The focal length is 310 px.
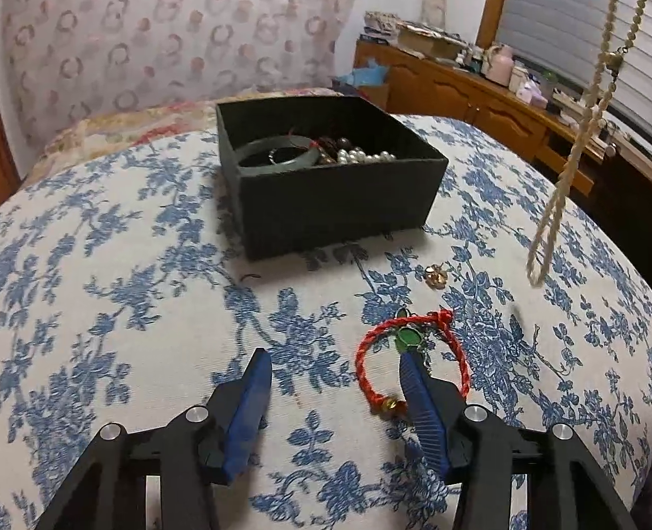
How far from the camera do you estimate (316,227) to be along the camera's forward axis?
175mm

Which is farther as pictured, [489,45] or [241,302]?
[489,45]

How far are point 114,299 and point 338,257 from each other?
13.7 centimetres

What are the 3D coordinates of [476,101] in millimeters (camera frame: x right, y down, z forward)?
(721, -806, 1220)

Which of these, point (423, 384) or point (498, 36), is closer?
point (423, 384)

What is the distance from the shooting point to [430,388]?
0.09m

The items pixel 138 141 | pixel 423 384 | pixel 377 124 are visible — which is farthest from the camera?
pixel 138 141

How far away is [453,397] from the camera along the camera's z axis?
8.2 centimetres

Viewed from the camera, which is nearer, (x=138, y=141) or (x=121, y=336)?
(x=121, y=336)

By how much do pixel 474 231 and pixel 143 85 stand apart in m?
2.05

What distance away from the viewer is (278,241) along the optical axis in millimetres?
171

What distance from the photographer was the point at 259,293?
0.16 metres

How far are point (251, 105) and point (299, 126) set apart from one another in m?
0.05

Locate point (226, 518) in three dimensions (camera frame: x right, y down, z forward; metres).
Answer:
(-0.039, 0.097, 0.084)

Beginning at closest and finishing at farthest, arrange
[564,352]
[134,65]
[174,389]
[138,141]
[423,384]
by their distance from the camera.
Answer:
[423,384]
[174,389]
[564,352]
[138,141]
[134,65]

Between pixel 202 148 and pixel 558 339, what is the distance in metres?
0.34

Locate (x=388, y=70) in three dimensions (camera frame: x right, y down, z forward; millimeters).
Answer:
(388, -1255, 1663)

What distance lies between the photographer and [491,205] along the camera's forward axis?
254mm

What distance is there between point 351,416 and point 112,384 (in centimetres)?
11.4

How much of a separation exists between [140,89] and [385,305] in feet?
6.77

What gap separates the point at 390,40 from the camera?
1589 mm

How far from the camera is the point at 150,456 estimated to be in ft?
0.20

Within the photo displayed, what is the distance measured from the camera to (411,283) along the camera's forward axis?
0.18m
